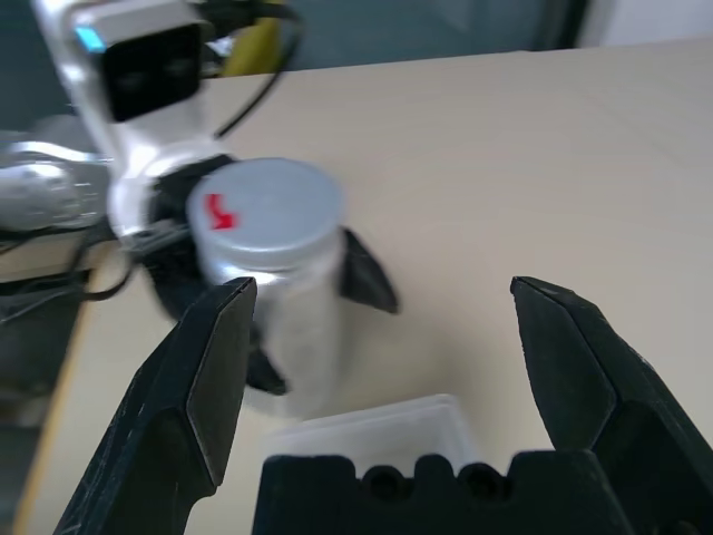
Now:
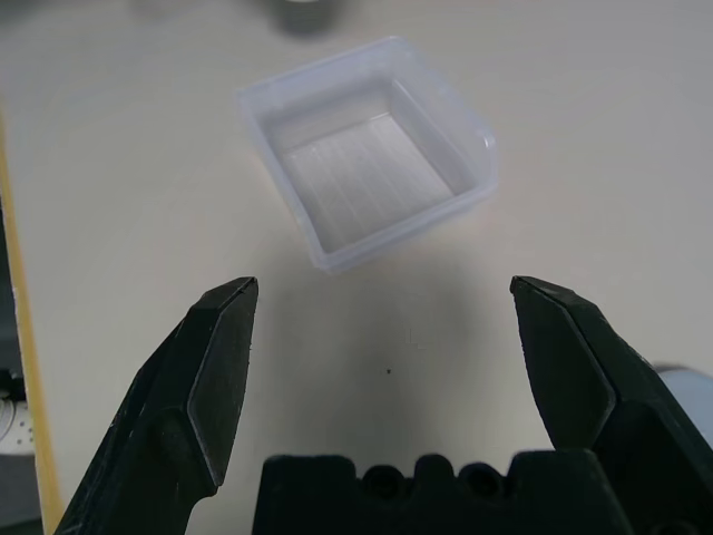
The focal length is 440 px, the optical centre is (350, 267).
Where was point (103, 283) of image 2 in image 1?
out of view
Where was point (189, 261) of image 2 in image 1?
out of view
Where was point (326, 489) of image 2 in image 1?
on the gripper
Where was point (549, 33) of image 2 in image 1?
hidden
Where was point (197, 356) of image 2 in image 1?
on the gripper
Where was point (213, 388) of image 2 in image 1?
on the gripper
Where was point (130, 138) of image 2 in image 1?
hidden
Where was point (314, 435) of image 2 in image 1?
out of view
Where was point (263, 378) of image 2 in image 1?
out of view
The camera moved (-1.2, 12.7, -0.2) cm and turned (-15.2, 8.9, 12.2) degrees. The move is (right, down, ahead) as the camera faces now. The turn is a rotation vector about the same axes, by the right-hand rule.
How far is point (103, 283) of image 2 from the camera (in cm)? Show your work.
Same point in image 1: out of view, so can't triangulate
Depth ≈ 20.8 cm
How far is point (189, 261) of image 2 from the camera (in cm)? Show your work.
Same point in image 1: out of view, so can't triangulate
Depth ≈ 21.4 cm
